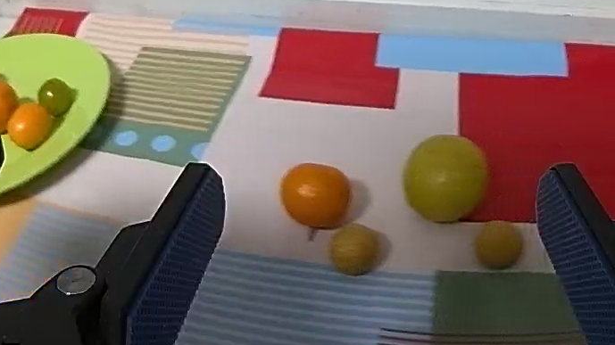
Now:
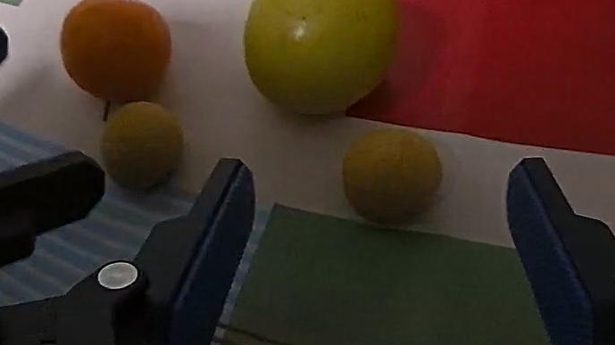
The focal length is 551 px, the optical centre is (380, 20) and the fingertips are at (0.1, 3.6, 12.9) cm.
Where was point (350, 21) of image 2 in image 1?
[470, 170]
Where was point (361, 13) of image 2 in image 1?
[476, 165]
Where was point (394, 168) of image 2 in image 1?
[500, 243]
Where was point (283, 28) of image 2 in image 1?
[431, 177]
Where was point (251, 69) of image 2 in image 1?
[410, 201]
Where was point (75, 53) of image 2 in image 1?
[294, 202]
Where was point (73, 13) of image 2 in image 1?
[288, 177]
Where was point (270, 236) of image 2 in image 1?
[441, 287]
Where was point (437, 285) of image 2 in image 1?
[535, 298]
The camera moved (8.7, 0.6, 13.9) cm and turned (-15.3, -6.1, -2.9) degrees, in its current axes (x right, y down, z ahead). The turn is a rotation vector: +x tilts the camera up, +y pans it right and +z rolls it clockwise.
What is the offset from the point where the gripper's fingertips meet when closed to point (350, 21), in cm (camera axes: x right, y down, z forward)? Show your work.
Match in image 1: (470, 170)
Lens distortion: small
Corrected for the turn = (470, 170) rotated by (15.3, 6.1, 2.9) degrees = (523, 27)
Shift in x = 523 − 350 = 173 px
Pixels from centre = 523 − 380 = 143 px
Depth = (focal length × move right − pixels from centre × move ahead) ÷ shift = (551 × 8.7 − 143 × 13.9) ÷ 173 = (4793.7 − 1987.7) ÷ 173 = 2806 ÷ 173 = 16.2 cm
Right of the camera = (x − centre x) × depth ÷ focal length = (350 − 380) × 16.2 ÷ 551 = -0.9 cm
Down from the camera = (y − centre y) × depth ÷ focal length = (21 − 20) × 16.2 ÷ 551 = 0.0 cm
From the fingertips = (right, down, depth) − fingertips = (-0.9, 0.0, 16.2) − (0.1, 3.6, 12.9) = (-1.0, -3.6, 3.3) cm
If I closed now, would that point be between the fingertips? no
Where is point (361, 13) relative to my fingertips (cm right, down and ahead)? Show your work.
Match in image 1: (476, 165)
Lens distortion: small
Corrected for the turn = (476, 165) rotated by (15.3, 6.1, 2.9) degrees = (530, 22)
Shift in x = 530 − 361 = 169 px
Pixels from centre = 530 − 380 = 150 px
Depth = (focal length × move right − pixels from centre × move ahead) ÷ shift = (551 × 8.7 − 150 × 13.9) ÷ 169 = (4793.7 − 2085) ÷ 169 = 2708.7 ÷ 169 = 16.0 cm
Right of the camera = (x − centre x) × depth ÷ focal length = (361 − 380) × 16.0 ÷ 551 = -0.6 cm
Down from the camera = (y − centre y) × depth ÷ focal length = (13 − 20) × 16.0 ÷ 551 = -0.2 cm
From the fingertips = (right, down, depth) − fingertips = (-0.6, -0.2, 16.0) − (0.1, 3.6, 12.9) = (-0.7, -3.8, 3.1) cm
If I closed now, would that point be between the fingertips? no
